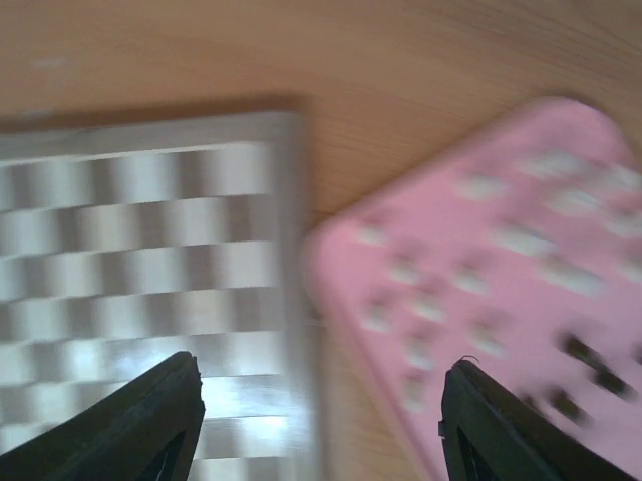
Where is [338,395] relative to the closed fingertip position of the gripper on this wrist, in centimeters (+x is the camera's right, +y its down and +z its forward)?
(1.1, 8.0, 19.1)

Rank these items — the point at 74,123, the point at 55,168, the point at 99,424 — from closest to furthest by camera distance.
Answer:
the point at 99,424 < the point at 55,168 < the point at 74,123

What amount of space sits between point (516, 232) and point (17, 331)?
350 millimetres

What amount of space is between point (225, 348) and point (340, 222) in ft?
0.381

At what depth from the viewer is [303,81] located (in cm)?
26.9

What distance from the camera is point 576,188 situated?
26.6 cm

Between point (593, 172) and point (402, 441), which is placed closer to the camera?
point (593, 172)

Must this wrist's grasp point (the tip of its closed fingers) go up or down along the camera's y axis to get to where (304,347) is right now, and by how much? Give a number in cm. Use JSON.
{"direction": "down", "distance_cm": 4.1}

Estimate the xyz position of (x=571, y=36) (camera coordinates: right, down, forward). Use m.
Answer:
(0.167, -0.136, 0.260)

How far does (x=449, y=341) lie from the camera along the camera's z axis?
0.282 m

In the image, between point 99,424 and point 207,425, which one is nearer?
point 99,424

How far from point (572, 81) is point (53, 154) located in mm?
349

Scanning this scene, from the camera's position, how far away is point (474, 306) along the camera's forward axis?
0.281 meters

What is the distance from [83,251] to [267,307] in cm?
12.9

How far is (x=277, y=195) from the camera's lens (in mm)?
259

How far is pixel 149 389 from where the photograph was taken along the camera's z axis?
0.073 meters

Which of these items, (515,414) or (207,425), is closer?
(515,414)

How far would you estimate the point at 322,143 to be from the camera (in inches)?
10.72

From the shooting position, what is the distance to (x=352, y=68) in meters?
0.267

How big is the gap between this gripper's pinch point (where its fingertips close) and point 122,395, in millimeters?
45

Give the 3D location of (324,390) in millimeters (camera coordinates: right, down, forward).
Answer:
(2, 108, 281)

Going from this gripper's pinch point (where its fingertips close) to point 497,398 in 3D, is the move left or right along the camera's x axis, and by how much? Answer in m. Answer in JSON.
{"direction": "right", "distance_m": 0.030}

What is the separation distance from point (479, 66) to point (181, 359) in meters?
0.264

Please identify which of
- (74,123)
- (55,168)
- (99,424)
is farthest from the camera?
(74,123)

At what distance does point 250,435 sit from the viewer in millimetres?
275

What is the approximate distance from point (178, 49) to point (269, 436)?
0.278 metres

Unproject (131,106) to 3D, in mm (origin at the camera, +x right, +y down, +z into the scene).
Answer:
(-134, -94, 276)
